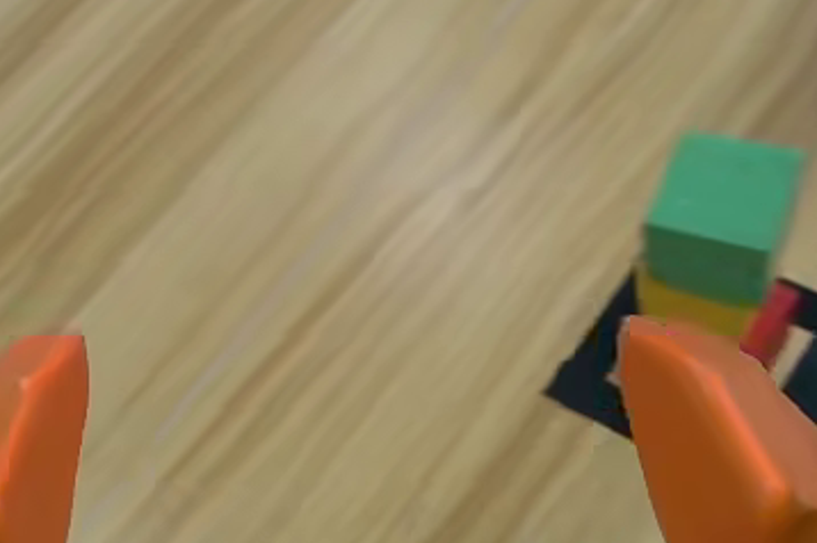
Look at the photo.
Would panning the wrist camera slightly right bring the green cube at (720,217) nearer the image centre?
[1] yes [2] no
[1]
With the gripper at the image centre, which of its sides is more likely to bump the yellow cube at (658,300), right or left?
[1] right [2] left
[1]
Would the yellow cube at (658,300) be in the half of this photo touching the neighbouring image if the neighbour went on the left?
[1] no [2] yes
[1]
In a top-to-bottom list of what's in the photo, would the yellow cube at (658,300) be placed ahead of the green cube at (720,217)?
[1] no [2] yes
[1]
